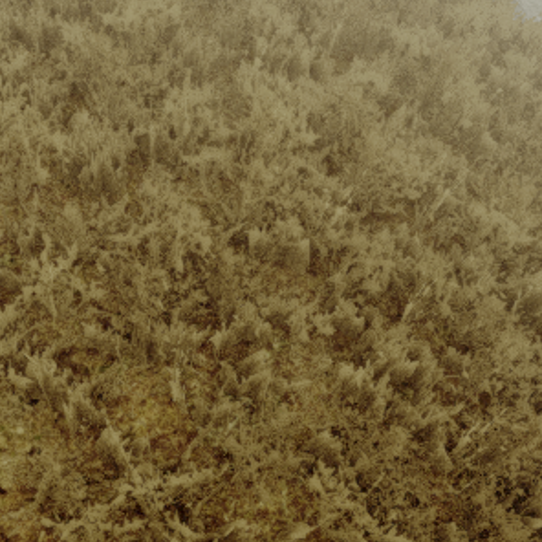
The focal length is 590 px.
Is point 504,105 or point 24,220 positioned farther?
point 504,105

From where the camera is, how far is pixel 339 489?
2879 millimetres

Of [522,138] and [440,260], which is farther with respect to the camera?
[522,138]

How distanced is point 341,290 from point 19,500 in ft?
7.45

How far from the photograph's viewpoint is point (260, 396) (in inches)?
138

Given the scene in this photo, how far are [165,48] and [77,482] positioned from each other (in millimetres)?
3371

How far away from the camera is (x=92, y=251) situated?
358 centimetres

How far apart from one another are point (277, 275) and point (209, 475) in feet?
5.58

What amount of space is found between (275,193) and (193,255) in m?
0.80

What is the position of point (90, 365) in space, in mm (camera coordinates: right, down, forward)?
(-1032, 566, 3474)

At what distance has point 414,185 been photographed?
4.53m

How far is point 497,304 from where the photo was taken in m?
3.87

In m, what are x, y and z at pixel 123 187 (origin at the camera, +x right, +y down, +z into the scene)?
(-1.01, -0.55, 4.31)

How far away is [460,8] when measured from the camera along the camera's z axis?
20.7ft

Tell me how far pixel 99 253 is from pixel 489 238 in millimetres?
3092

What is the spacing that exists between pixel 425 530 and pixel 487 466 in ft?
2.49

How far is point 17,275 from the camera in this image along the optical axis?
12.1ft

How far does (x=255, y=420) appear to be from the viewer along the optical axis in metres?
3.53

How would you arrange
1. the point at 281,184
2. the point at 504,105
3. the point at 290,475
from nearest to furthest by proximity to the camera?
the point at 290,475 → the point at 281,184 → the point at 504,105

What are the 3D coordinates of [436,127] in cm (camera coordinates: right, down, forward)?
(161, -135, 567)

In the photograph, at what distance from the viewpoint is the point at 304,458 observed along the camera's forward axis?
10.0 feet

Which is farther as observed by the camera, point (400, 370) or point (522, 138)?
point (522, 138)

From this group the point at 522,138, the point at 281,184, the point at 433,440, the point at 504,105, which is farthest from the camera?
the point at 504,105
